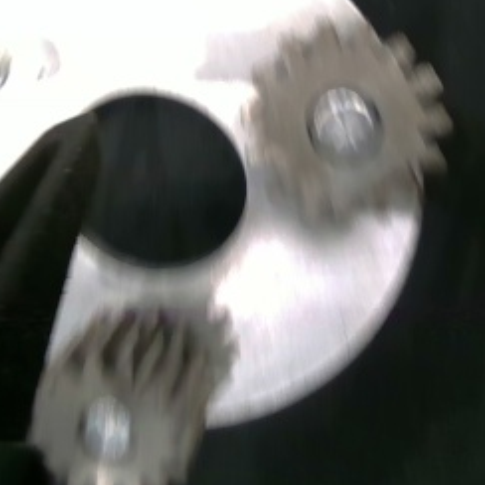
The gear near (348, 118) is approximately 40 mm in width.
